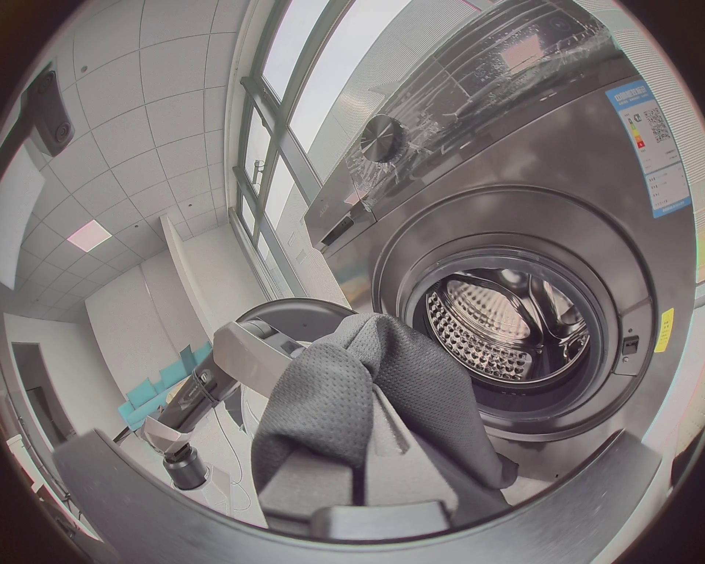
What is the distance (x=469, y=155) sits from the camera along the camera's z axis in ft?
0.48

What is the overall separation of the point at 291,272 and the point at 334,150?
6.243ft

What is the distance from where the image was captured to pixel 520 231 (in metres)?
0.15

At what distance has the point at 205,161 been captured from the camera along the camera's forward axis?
6.500ft

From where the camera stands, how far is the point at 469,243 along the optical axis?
203 millimetres

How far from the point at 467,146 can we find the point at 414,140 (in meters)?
0.06

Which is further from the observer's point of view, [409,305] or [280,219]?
[280,219]

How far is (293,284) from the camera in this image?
2.78 m

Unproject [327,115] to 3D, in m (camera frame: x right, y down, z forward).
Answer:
(-0.176, -1.108, 1.024)

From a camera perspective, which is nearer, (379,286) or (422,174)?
(422,174)

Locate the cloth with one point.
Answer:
(353,389)

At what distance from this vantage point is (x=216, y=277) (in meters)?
3.38

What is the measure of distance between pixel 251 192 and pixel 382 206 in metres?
2.97

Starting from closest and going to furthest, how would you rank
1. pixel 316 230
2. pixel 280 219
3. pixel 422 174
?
pixel 422 174
pixel 316 230
pixel 280 219

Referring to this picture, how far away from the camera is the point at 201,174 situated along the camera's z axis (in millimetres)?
2134

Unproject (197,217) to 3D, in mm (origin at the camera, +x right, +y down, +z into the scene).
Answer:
(-2941, -1196, 2882)

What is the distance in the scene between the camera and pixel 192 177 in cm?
203.6

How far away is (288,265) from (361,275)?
2506 mm
